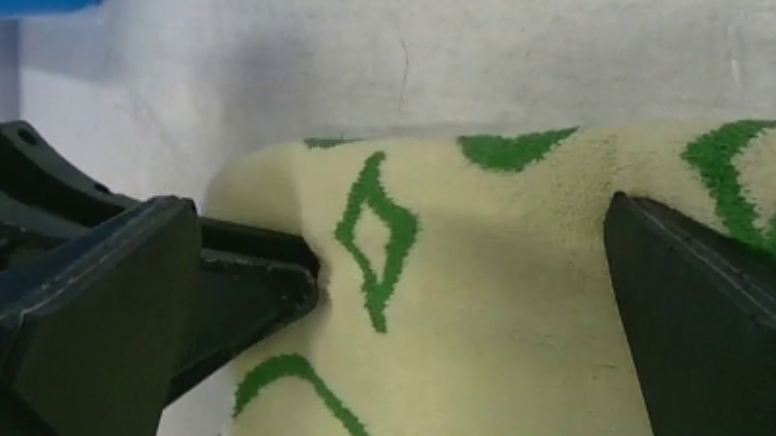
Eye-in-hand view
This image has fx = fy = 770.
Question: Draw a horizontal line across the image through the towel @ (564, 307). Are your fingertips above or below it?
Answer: Above

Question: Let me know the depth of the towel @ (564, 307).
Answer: 16.1 centimeters

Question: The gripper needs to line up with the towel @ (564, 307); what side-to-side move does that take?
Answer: Right: 3.6 centimeters

